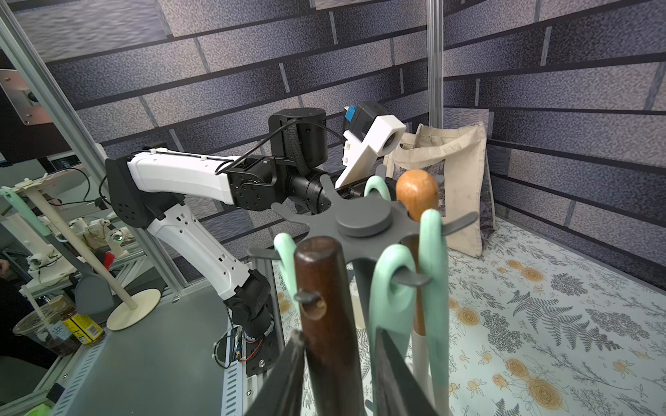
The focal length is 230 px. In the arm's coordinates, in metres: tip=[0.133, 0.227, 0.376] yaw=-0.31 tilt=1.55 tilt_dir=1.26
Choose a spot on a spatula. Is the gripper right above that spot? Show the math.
Spatula: at (321, 288)
Spot straight below the gripper: (337, 342)
Error right in the picture ≈ 0.001 m
Error up in the picture ≈ -0.002 m
Picture right, in the arm's axes = (cos(yaw), sin(yaw)) = (cos(-0.31), sin(-0.31)) = (0.952, -0.305)
Picture up, in the arm's axes = (-sin(yaw), cos(yaw)) = (0.305, 0.952)
Move = error right · picture right + error up · picture up = 0.001 · (0.952, -0.305) + (-0.002) · (0.305, 0.952) = (0.000, -0.002) m
Goal = tip + move = (0.133, 0.227) + (0.000, -0.002) = (0.133, 0.225) m
Distance to move = √(0.000² + (-0.002)²) = 0.002 m
Lined up (within 0.02 m)? 0.002 < 0.02, so yes
